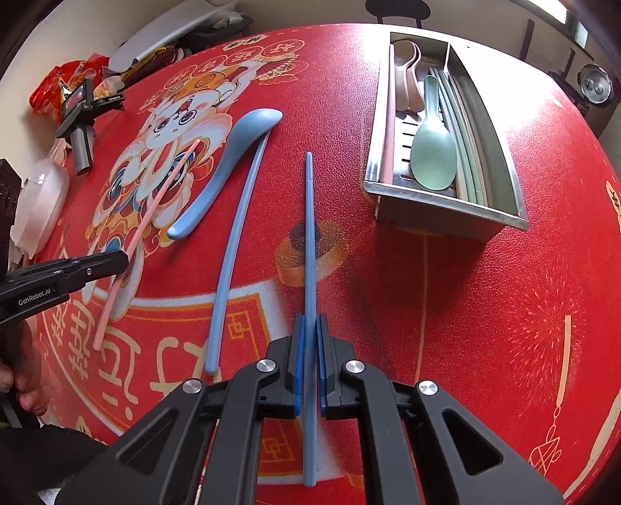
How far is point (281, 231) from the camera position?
15.9cm

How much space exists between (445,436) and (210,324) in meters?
0.145

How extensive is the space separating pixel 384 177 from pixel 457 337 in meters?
0.109

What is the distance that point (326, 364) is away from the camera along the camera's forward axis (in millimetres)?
83

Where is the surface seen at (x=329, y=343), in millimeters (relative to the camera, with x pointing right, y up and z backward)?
(9, -36, -96)

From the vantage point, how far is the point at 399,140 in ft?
0.550

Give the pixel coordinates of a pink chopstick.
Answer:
(390, 116)

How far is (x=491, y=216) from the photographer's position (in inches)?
3.73

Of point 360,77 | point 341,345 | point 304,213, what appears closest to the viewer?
point 341,345

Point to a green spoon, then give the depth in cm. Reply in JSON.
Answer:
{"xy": [433, 152], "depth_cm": 14.3}

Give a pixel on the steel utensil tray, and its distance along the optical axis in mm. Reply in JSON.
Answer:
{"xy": [446, 202], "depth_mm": 102}

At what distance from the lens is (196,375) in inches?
5.34

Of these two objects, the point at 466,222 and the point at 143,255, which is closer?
the point at 466,222

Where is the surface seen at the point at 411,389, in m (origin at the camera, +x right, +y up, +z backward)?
(0.037, -0.046, -0.070)

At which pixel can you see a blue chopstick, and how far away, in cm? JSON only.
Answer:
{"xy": [309, 232], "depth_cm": 15.4}

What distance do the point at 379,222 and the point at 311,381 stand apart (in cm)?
10.5

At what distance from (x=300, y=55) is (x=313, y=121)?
18.2cm

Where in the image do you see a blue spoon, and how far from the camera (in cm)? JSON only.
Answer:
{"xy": [229, 163], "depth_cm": 17.9}

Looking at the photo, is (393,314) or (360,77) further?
(360,77)

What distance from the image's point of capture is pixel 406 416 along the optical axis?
0.211 ft

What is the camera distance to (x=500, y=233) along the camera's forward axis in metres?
0.130

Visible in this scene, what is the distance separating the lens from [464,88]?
0.543 feet

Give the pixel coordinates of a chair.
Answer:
(399, 12)
